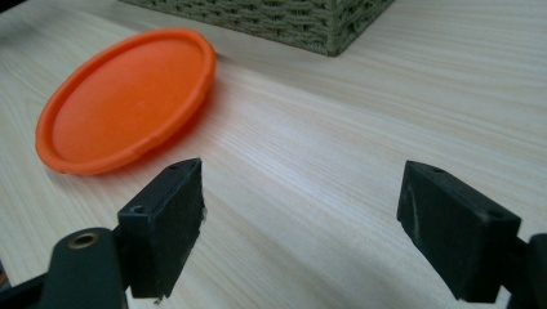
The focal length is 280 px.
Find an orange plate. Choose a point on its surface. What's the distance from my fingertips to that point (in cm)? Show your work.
Where the fingertips would meet: pixel (295, 170), depth ≈ 11.2 cm
Orange plate: pixel (129, 97), depth ≈ 23.6 cm
Ahead = object depth - fingertip depth = 23.6 - 11.2 = 12.4 cm
Right of the fingertips ≈ -13.0 cm
Down from the fingertips ≈ -5.5 cm
Distance = sqrt(ahead^2 + right^2 + down^2) = sqrt(12.4^2 + (-13.0)^2 + (-5.5)^2) = 18.8 cm
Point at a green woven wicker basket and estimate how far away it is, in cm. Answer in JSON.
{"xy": [316, 25], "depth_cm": 20.7}
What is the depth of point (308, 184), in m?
0.15
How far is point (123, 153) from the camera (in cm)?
17.5
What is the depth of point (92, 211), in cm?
17.4
